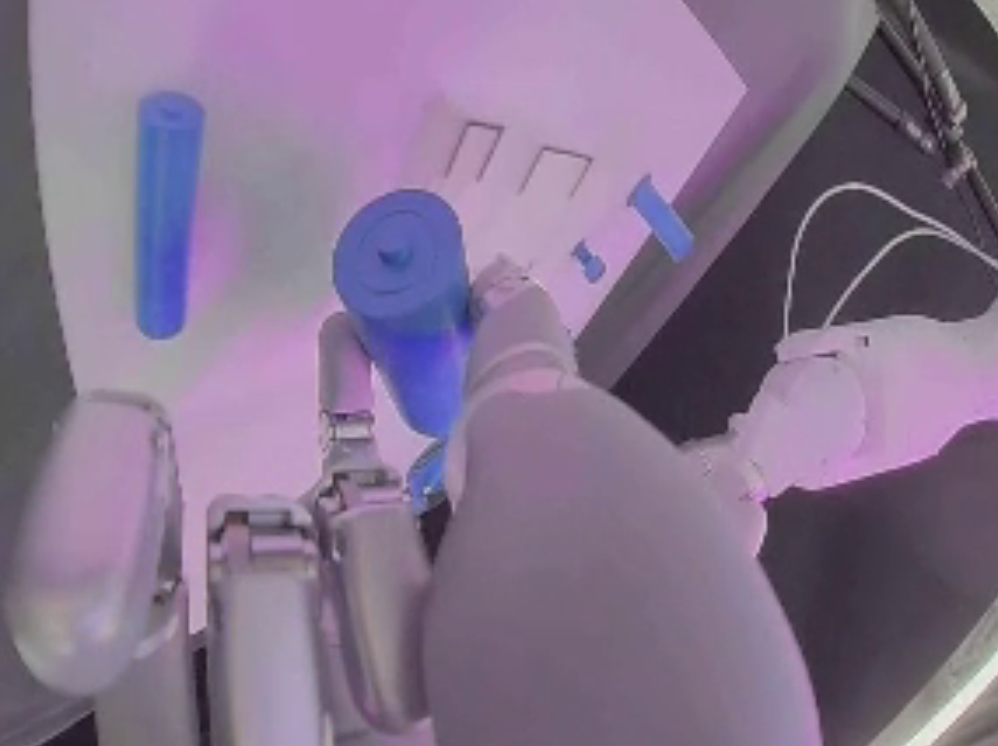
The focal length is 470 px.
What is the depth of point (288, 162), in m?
0.116
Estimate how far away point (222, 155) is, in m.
0.101
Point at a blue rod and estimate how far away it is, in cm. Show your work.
Pixel: (166, 211)
Opposite edges: (164, 338), (172, 93)
Apparent span = sqrt((172 - 164)^2 + (338 - 93)^2) = 245 px
Real span ≈ 4.9 cm
Distance = focal length * real span / apparent span = 470 * 4.9 / 245 = 9.4 cm
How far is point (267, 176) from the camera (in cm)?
11.5
